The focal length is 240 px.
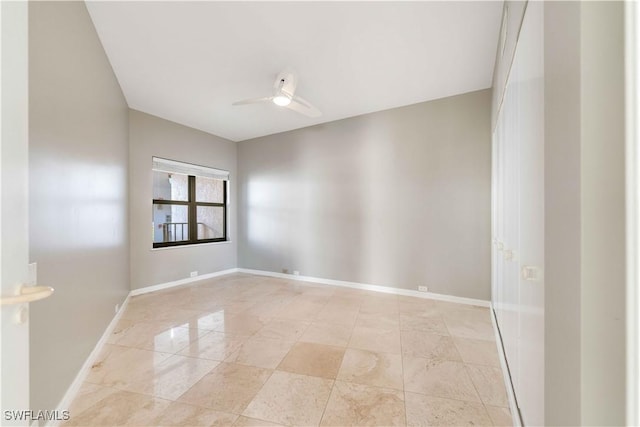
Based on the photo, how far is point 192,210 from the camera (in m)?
4.68

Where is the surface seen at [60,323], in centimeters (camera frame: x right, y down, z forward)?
(-169, 72, 157)

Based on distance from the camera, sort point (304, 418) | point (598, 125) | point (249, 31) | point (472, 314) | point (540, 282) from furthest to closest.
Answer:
point (472, 314)
point (249, 31)
point (304, 418)
point (540, 282)
point (598, 125)

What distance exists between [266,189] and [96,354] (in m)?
3.53

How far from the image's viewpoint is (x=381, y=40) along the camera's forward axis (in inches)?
90.4

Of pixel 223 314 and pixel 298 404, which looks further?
pixel 223 314

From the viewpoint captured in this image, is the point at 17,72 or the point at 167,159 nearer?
the point at 17,72

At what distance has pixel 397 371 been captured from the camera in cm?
190

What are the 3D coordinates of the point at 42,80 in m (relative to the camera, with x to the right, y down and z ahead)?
(-1.65, -0.79, 1.43)

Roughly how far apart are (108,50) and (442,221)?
444 centimetres

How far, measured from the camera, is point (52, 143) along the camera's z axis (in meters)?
1.54

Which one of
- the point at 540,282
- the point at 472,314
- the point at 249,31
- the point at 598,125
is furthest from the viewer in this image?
the point at 472,314

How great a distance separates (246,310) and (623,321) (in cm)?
332

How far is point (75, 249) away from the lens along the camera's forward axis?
72.1 inches

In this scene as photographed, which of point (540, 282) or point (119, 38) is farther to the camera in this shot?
point (119, 38)

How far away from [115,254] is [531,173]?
3910 mm

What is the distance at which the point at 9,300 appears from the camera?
0.50 metres

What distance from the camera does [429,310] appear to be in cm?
314

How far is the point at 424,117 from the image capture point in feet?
11.8

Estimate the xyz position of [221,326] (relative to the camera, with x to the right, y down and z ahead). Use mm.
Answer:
(-1113, 1277, 2713)

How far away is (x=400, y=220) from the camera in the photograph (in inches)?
148

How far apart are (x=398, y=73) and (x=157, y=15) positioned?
2444 millimetres

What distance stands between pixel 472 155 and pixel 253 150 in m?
4.06
